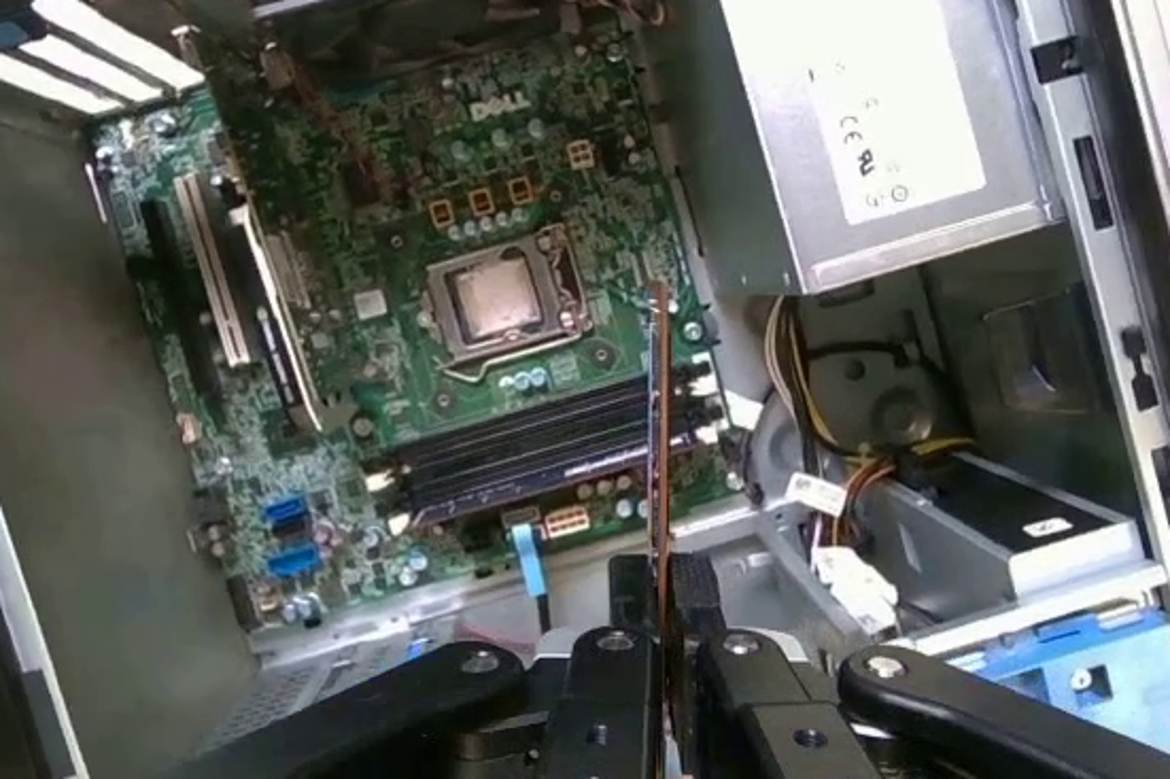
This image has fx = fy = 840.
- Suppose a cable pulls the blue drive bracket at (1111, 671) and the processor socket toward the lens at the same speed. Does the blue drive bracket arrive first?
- yes
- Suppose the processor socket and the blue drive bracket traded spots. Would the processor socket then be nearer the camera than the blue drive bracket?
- yes
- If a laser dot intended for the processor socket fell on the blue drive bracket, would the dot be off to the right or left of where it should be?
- right
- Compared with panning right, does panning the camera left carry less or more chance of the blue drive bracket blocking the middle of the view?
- less
